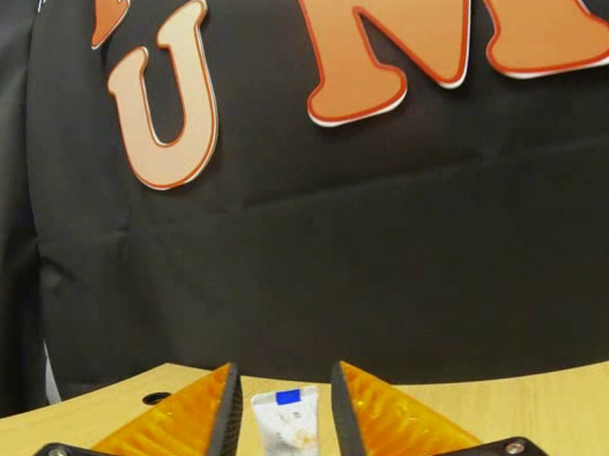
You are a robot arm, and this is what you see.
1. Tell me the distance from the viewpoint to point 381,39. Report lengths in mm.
338mm
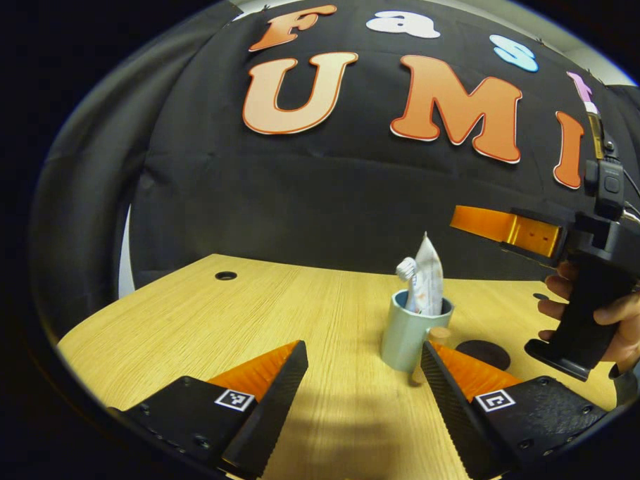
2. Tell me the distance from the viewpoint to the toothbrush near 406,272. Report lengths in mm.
226mm
